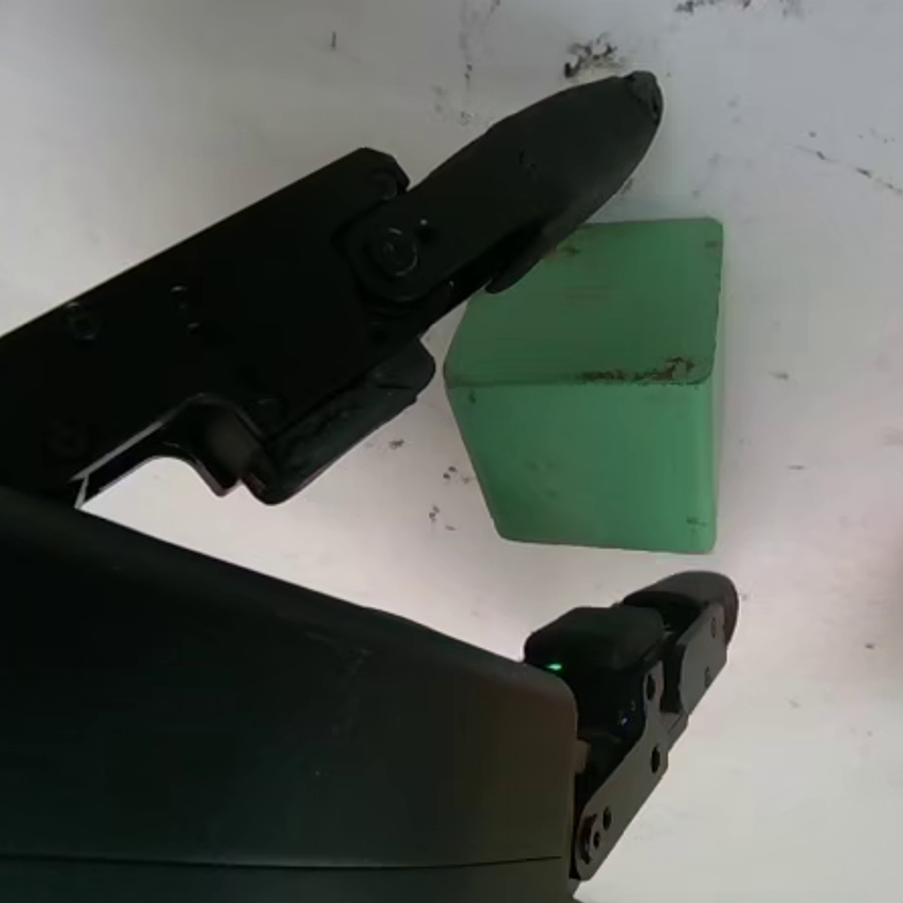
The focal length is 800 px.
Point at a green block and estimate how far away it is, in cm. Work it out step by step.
Location: (582, 373)
Opposite edges: (446, 381), (719, 386)
Apparent size = √((719 − 446)² + (386 − 381)²) = 273 px
Physical size ≈ 4.8 cm
Depth = focal length × physical size / apparent size = 800 × 4.8 / 273 = 14.1 cm
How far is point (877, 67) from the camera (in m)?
0.134
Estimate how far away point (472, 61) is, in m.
0.149
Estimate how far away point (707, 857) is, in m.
0.476
